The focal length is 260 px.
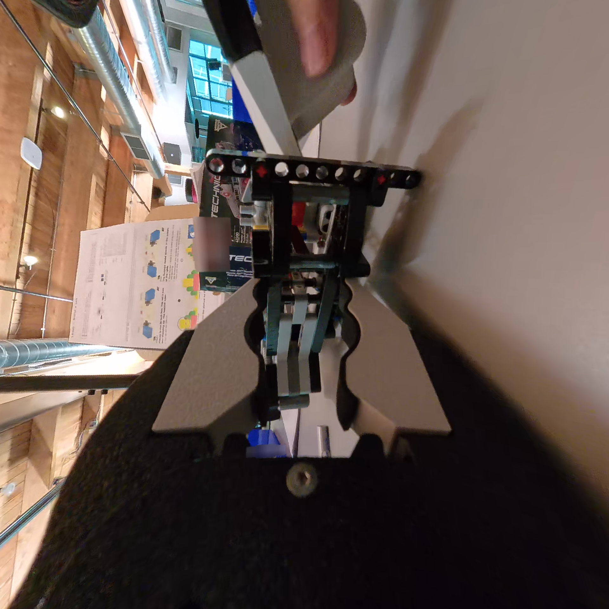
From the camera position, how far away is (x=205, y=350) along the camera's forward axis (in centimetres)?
8.5

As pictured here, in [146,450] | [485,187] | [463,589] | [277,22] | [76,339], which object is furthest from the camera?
[76,339]

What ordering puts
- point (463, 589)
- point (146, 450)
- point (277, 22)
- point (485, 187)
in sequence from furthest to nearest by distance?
point (277, 22) → point (485, 187) → point (146, 450) → point (463, 589)

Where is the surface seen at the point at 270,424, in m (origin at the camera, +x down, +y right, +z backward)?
(0.252, -0.072, -0.535)

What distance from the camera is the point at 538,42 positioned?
6.7cm

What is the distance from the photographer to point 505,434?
62mm

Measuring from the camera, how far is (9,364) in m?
2.20

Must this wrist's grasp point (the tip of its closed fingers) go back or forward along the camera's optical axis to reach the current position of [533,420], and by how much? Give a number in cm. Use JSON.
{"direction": "back", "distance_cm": 8.8}

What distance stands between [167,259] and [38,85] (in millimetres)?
4316

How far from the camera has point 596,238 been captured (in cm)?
5.5

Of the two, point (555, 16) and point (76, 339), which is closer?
point (555, 16)

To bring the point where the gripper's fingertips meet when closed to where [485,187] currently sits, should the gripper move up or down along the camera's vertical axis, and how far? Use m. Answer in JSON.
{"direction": "up", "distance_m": 0.022}

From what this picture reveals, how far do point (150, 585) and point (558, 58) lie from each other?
0.14m

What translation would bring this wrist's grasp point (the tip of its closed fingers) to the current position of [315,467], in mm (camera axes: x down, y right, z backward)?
(48, 2, 101)

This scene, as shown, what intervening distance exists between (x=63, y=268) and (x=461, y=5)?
202.15 inches

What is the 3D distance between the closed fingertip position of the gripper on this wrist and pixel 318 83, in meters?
0.09

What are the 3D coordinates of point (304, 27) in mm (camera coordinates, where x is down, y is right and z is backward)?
(-114, 0, -105)

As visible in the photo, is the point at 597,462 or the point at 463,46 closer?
the point at 597,462

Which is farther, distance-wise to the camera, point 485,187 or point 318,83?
point 318,83

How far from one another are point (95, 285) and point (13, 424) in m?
3.13

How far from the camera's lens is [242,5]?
0.10 m

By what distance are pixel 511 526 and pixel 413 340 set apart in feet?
0.17

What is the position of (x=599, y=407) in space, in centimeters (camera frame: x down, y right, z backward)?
(2.2, 6.2, -5.4)

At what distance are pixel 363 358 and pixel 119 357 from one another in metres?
5.64

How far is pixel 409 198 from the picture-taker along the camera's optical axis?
117 millimetres

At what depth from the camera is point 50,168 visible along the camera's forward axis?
3621 mm

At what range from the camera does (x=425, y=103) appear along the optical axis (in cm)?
10.9
